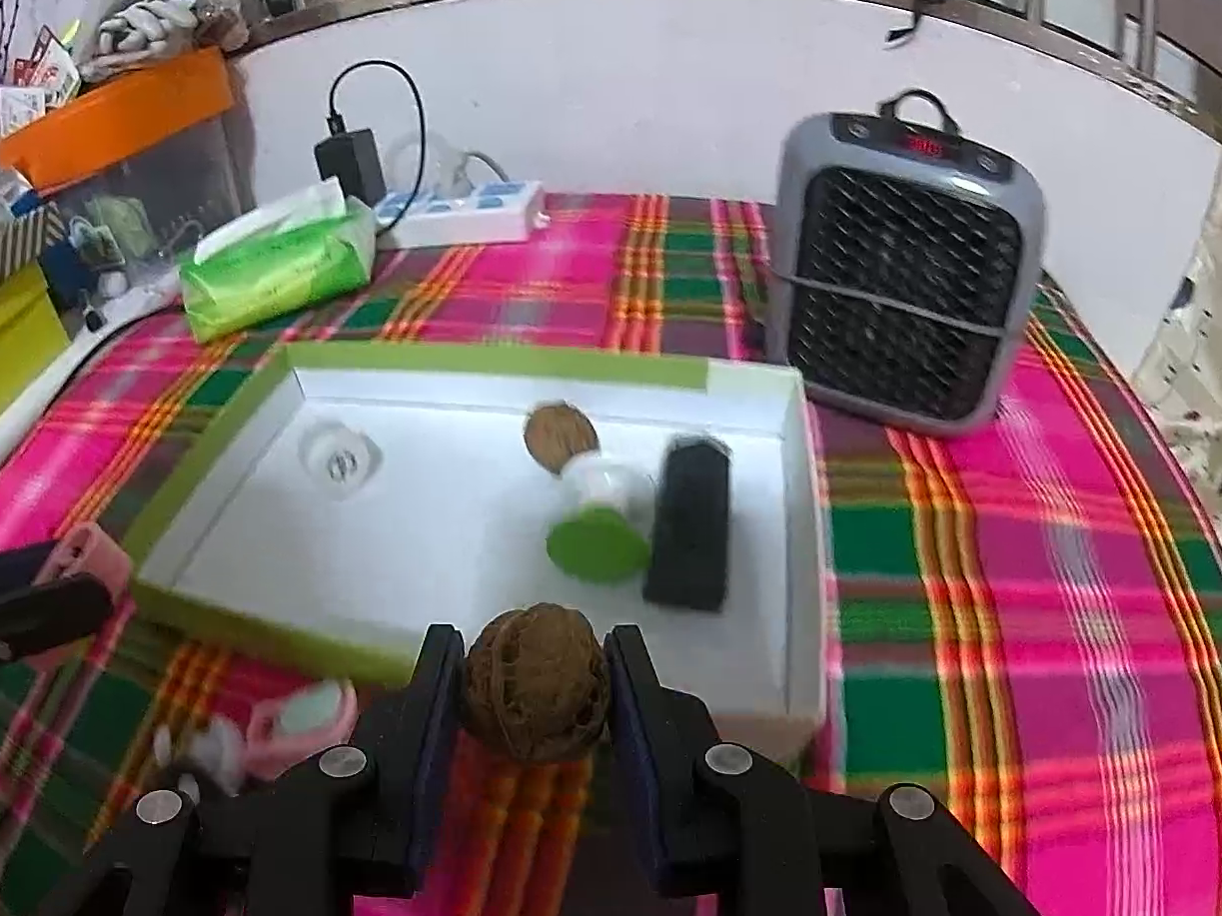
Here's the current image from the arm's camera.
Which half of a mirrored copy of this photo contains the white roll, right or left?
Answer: right
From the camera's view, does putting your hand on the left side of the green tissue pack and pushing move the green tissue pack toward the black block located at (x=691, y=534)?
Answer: yes
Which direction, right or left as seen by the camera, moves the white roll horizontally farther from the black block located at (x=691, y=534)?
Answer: left
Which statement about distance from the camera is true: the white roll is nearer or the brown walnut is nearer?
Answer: the brown walnut is nearer
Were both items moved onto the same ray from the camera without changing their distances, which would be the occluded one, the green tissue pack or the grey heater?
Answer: the green tissue pack
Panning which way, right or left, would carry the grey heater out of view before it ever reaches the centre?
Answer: left
